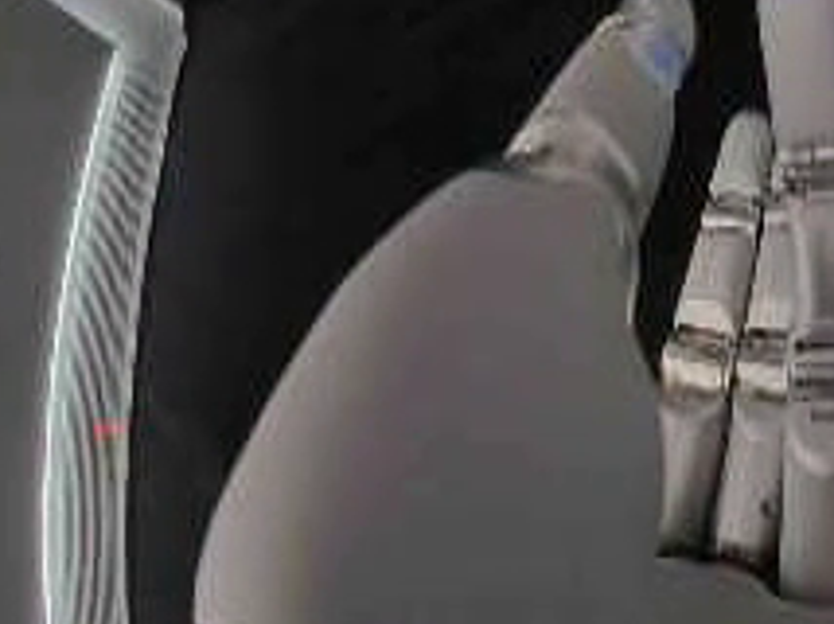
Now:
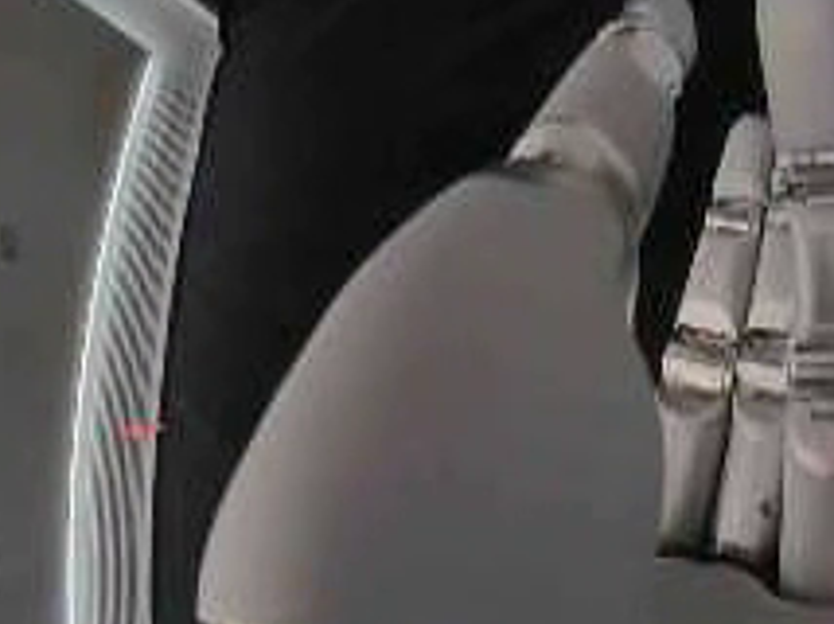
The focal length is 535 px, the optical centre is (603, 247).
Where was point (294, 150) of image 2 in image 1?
[261, 140]
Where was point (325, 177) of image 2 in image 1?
[292, 167]
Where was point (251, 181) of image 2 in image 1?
[219, 173]
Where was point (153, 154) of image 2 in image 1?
[119, 150]
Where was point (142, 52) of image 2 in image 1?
[107, 47]
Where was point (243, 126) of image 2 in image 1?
[211, 118]
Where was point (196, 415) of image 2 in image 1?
[167, 411]
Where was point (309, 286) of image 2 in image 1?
[278, 276]
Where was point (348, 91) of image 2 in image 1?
[315, 81]
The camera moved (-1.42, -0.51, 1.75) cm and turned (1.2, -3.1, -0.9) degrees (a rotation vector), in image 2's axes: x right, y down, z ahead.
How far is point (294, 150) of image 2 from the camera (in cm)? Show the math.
In image 1: (261, 140)
Lens distortion: too large to triangulate
Depth by eye: about 112.7 cm
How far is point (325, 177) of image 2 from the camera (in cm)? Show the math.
In image 1: (292, 167)
Lens distortion: too large to triangulate
Depth by eye: about 106.1 cm
